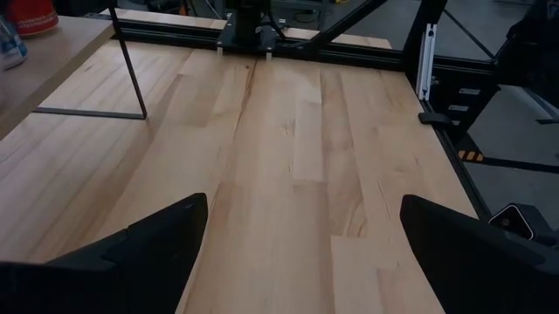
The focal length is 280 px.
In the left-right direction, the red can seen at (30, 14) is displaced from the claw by 25.5 cm to the left.
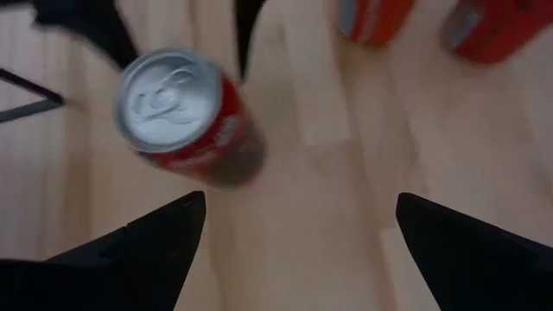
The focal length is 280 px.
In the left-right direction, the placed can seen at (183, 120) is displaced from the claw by 5.3 cm to the left.
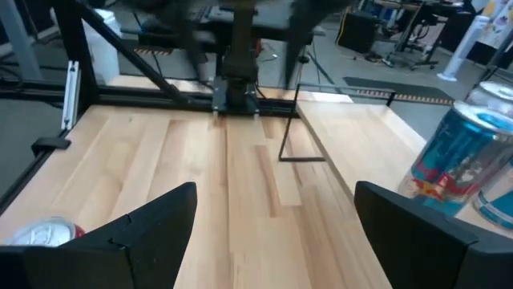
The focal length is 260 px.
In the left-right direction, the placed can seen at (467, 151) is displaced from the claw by 15.4 cm to the right.
